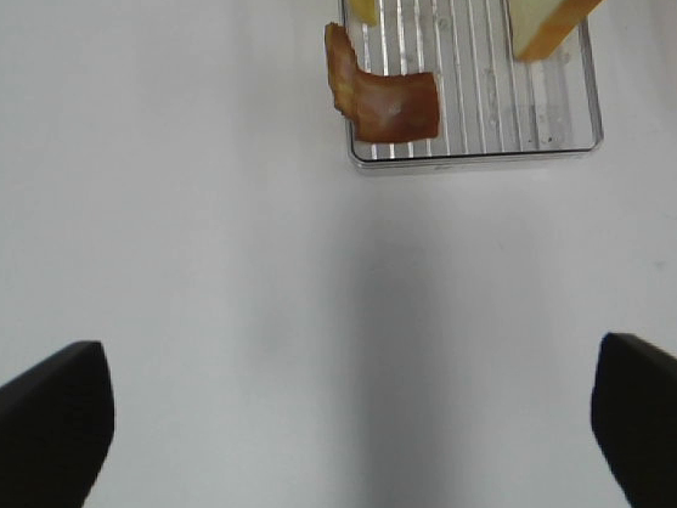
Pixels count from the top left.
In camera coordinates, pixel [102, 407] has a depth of 11.8 cm.
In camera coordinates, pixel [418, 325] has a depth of 34.2 cm.
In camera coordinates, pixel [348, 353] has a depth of 33.9 cm.
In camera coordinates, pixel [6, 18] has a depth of 35.9 cm.
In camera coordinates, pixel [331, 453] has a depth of 33.2 cm.
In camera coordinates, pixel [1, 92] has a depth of 35.3 cm.
